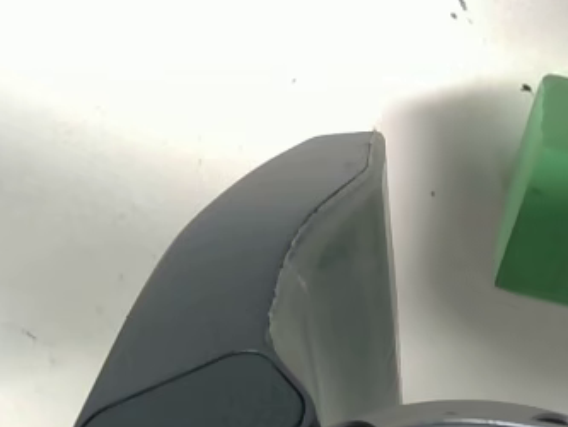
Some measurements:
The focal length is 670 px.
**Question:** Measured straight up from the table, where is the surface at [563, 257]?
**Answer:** 3.8 cm

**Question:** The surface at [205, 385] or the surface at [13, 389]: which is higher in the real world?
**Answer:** the surface at [205, 385]

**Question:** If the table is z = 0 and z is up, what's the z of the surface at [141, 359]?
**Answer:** 11.6 cm

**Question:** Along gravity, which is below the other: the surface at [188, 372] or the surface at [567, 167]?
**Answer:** the surface at [567, 167]

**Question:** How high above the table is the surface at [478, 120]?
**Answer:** 0.0 cm

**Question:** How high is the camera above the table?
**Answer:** 16.2 cm

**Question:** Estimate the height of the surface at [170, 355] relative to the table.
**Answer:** 11.5 cm

